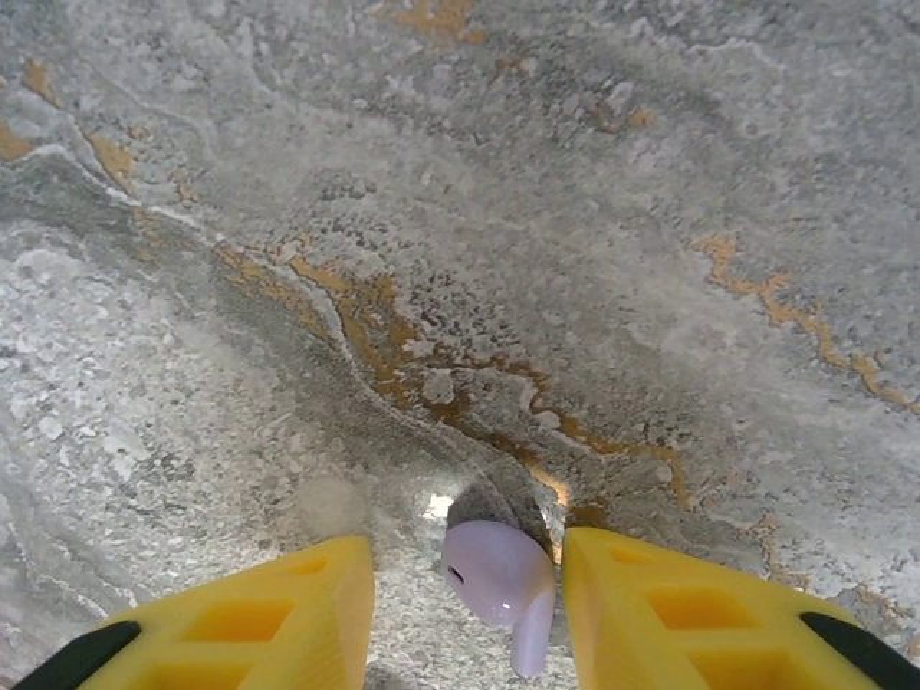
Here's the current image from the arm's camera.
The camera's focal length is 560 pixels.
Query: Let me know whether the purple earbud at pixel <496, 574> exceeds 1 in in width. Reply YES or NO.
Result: NO
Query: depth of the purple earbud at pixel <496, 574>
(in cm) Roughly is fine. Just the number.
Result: 9
